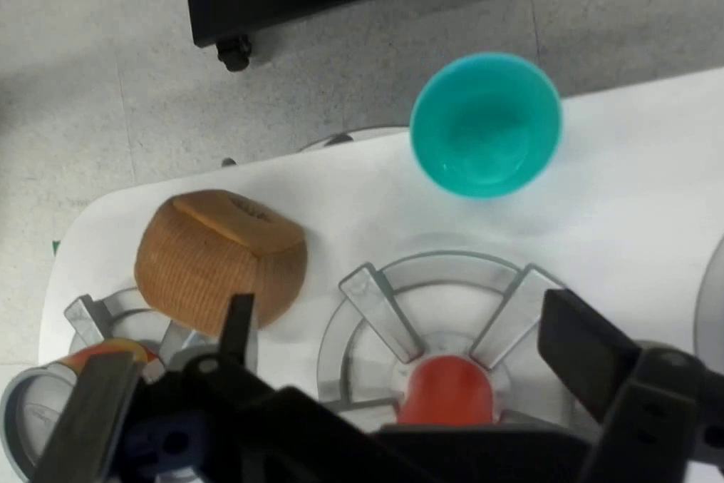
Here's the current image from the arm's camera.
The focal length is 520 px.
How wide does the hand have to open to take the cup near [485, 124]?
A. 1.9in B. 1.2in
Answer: A
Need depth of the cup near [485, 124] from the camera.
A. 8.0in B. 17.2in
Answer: A
